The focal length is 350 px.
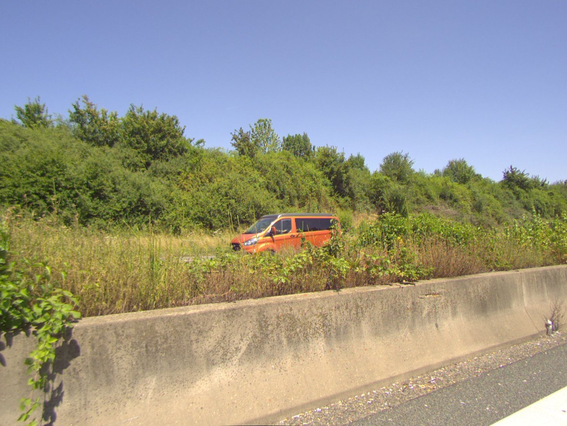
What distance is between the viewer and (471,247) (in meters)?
5.12

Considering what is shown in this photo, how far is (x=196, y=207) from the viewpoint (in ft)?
81.4

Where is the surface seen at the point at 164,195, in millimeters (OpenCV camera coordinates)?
(-8505, -1232, 24370)

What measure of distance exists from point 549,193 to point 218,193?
6240 centimetres

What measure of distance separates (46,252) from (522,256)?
6340 mm

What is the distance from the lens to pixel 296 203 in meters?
33.7

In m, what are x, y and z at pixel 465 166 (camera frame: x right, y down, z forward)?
(26.70, -6.61, 53.12)

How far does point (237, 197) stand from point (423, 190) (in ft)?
91.3

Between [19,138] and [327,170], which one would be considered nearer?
[19,138]

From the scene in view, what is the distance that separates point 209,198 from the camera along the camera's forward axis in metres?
25.2

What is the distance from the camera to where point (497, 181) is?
5812cm

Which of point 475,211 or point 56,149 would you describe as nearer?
point 56,149

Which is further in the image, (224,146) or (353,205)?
(353,205)

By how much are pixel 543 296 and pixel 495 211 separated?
4992cm

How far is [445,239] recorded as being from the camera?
527cm

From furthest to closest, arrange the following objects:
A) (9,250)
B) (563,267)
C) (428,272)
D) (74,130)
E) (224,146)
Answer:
(224,146) → (74,130) → (563,267) → (428,272) → (9,250)

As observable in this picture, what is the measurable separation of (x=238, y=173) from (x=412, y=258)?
24.8 meters

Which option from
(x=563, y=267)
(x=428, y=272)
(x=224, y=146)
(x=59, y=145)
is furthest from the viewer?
(x=224, y=146)

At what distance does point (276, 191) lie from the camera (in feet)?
98.7

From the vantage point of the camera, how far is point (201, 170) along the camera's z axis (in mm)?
26891

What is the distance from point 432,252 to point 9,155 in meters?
24.2

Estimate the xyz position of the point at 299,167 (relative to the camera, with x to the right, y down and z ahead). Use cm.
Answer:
(151, -434, 3447)

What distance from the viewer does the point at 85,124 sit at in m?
24.8
